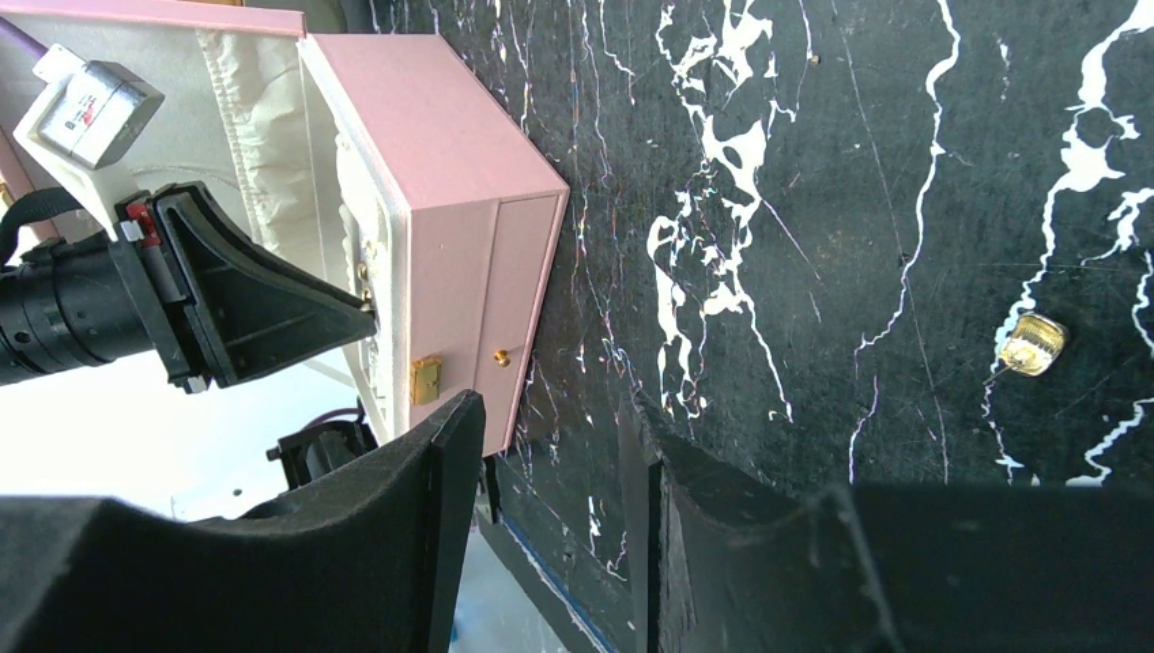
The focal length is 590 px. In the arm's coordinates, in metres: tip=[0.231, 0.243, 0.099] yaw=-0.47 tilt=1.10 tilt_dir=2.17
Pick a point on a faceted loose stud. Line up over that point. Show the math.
Faceted loose stud: at (1030, 343)
Spot straight below the gripper: (784, 330)
Offset right in the image ~ 0.066 m
Offset up in the image ~ 0.024 m (measured in the arm's xy plane; from this camera angle, the point appears below the landing spot)
Image right, in the arm's axes = (cos(yaw), sin(yaw)) = (cos(-0.47), sin(-0.47)) = (0.892, -0.453)
Image up, in the arm's axes = (-sin(yaw), cos(yaw)) = (0.453, 0.892)
Move = offset right * image right + offset up * image up = 0.066 * (0.892, -0.453) + 0.024 * (0.453, 0.892) = (0.070, -0.008) m
New position = tip + move = (0.231, 0.243) + (0.070, -0.008) = (0.301, 0.235) m
Distance to move = sqrt(0.070**2 + (-0.008)**2) = 0.070 m
Lined up to begin with (within 0.02 m)? 0.070 >= 0.02, so no
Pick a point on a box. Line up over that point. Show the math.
Box: at (463, 163)
Spot straight below the gripper: (784, 330)
Offset right in the image ~ -0.155 m
Offset up in the image ~ 0.036 m
Image right, in the arm's axes = (cos(yaw), sin(yaw)) = (cos(-0.47), sin(-0.47)) = (0.892, -0.453)
Image up, in the arm's axes = (-sin(yaw), cos(yaw)) = (0.453, 0.892)
Move = offset right * image right + offset up * image up = -0.155 * (0.892, -0.453) + 0.036 * (0.453, 0.892) = (-0.122, 0.102) m
New position = tip + move = (0.231, 0.243) + (-0.122, 0.102) = (0.109, 0.345) m
Distance to move = sqrt((-0.122)**2 + 0.102**2) = 0.159 m
Lined up to begin with (within 0.02 m)? 0.159 >= 0.02, so no
